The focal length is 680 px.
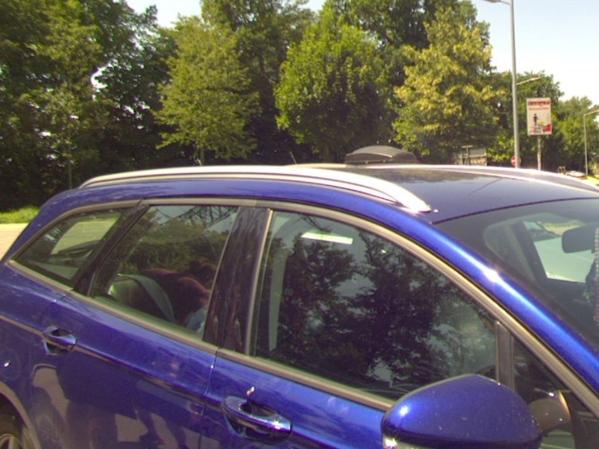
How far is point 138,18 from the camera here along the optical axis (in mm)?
44700

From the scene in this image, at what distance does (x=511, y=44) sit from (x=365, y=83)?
9927 mm

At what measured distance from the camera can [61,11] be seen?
108ft

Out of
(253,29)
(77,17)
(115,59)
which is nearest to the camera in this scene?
(77,17)

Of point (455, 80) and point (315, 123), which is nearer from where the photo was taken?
point (455, 80)

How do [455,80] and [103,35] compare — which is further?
[103,35]

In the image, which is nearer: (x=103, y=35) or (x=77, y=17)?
(x=77, y=17)

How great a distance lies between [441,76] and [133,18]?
2724cm

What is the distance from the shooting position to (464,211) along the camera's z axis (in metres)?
2.46

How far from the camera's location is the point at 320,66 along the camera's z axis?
1391 inches

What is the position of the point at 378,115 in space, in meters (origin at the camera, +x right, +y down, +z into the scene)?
(4.36, -5.77, 36.72)

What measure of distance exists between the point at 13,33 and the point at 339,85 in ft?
47.7

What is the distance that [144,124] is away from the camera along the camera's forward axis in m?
39.7

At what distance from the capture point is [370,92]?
114ft

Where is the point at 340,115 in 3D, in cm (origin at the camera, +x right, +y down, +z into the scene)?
(216, -546, 3486)

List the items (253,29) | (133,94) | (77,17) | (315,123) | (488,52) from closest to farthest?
(488,52) < (77,17) < (315,123) < (133,94) < (253,29)

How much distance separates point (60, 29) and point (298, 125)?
11.5 meters

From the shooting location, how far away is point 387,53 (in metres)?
67.2

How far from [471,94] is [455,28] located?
2.81 metres

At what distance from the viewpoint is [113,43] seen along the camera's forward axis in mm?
37389

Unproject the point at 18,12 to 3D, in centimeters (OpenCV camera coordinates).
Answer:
(-1197, -903, 3134)

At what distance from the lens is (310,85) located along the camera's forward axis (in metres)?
35.2

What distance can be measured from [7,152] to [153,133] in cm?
1146
